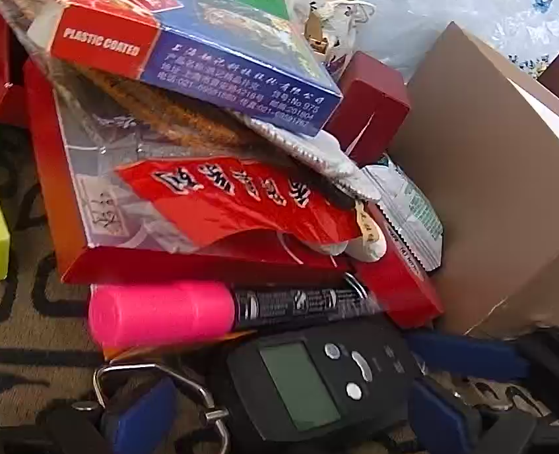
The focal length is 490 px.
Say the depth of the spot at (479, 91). 287mm from the camera.
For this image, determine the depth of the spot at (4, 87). Somewhere near 158mm.
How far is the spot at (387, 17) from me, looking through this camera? I'd estimate 373mm.
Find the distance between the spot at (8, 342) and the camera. I'd say 132mm.
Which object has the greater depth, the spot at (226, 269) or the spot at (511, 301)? Probably the spot at (511, 301).
